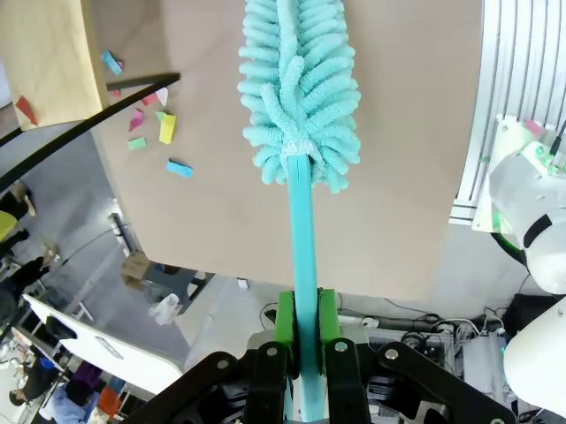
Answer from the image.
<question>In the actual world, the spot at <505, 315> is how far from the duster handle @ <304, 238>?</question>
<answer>2.11 m</answer>
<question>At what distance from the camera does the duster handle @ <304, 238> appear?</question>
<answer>0.13 m</answer>
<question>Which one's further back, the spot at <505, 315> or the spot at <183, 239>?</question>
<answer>the spot at <505, 315></answer>
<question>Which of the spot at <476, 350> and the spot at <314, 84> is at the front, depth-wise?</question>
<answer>the spot at <314, 84></answer>
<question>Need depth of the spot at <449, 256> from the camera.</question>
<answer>1.54 m</answer>
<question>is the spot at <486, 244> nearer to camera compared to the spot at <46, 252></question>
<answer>yes</answer>
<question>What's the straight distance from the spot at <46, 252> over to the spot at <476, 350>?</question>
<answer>3.98 m</answer>
